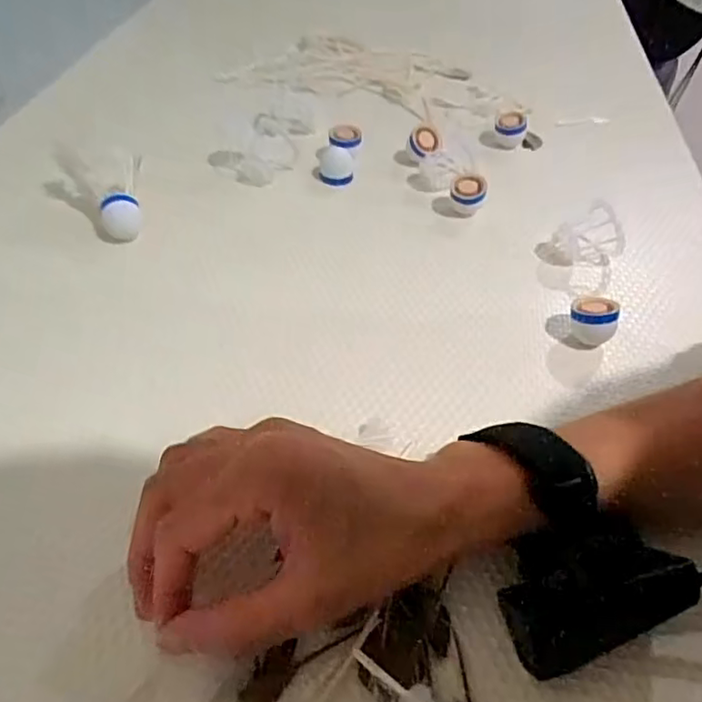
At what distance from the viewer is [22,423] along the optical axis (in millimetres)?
323

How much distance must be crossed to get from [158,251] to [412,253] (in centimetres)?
18.4

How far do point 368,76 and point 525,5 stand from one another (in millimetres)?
623

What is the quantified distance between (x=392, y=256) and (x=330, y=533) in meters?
0.265

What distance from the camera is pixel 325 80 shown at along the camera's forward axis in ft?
1.982

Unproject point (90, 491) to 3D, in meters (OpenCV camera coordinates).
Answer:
(-0.129, 0.070, 0.300)

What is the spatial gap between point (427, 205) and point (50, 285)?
0.891ft

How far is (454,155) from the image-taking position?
19.73 inches

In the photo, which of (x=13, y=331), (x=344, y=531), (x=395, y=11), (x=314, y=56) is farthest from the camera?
(x=395, y=11)

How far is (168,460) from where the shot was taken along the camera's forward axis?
24.4cm

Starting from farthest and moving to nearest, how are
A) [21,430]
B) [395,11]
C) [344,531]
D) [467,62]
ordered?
[467,62] > [395,11] > [21,430] > [344,531]

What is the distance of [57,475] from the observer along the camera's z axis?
30.5cm

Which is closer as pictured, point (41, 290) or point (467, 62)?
point (41, 290)

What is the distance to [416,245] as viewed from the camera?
45.4cm

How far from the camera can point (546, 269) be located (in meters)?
0.408

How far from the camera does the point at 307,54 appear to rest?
2.126 feet

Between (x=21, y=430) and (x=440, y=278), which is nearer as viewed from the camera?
(x=21, y=430)

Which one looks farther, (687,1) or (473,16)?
(687,1)

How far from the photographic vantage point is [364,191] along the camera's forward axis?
475mm

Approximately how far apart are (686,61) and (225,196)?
4.359 feet

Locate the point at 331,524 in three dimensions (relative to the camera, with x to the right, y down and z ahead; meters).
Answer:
(-0.008, 0.068, 0.237)

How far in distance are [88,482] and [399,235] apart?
274 mm

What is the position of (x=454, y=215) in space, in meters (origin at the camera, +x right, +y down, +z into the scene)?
(0.077, -0.101, 0.451)
